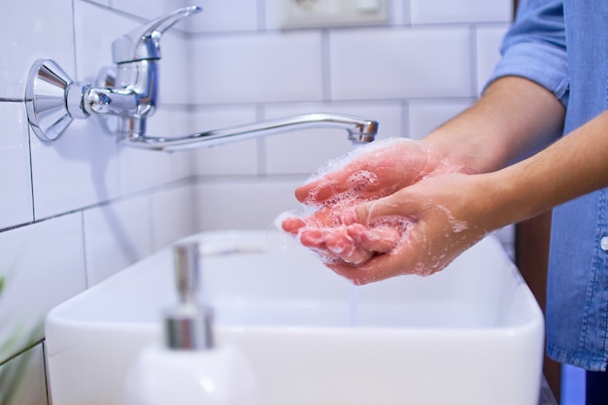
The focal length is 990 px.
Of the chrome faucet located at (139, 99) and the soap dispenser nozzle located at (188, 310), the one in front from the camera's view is the soap dispenser nozzle.
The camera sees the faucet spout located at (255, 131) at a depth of 82.0 cm.
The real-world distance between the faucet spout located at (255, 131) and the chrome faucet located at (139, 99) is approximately 9.9 cm.
